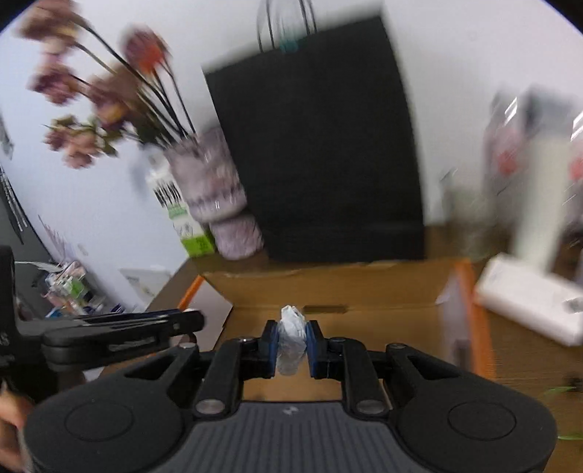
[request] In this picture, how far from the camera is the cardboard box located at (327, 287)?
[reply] 30.7 cm
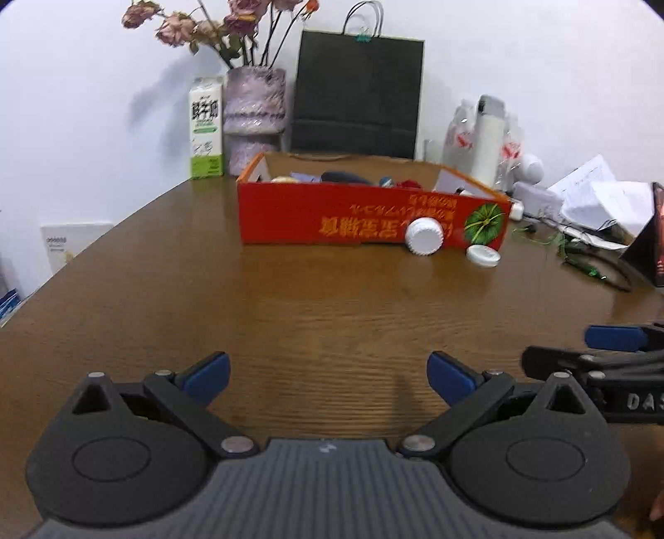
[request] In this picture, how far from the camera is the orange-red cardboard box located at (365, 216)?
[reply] 32.2 cm
